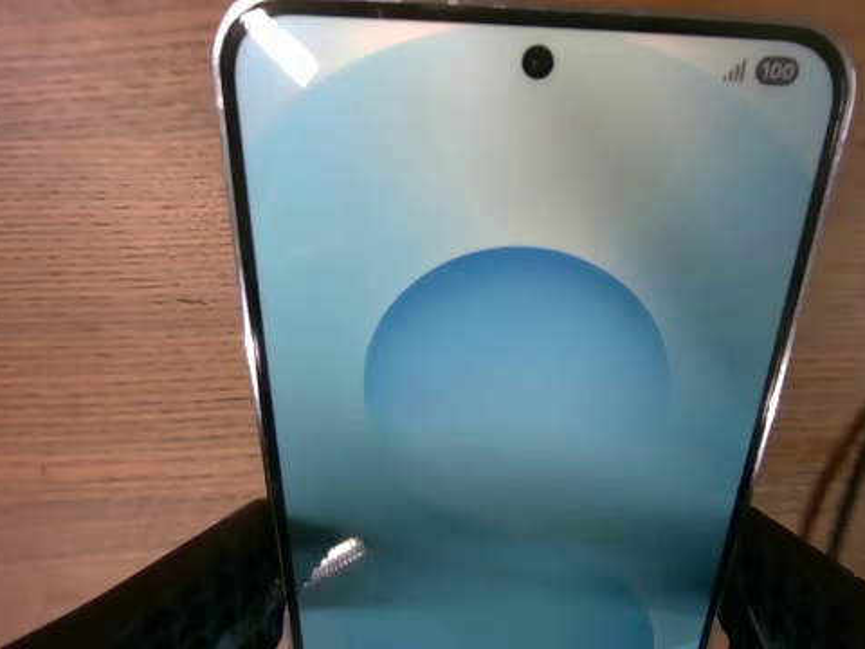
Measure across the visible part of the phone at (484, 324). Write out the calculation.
Real span ≈ 7.0 cm
Endpoints: (245, 324), (792, 324)
Span in the image = 792 - 245 = 547 px
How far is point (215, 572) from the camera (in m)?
0.075
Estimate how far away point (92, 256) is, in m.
0.158
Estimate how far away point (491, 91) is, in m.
0.064
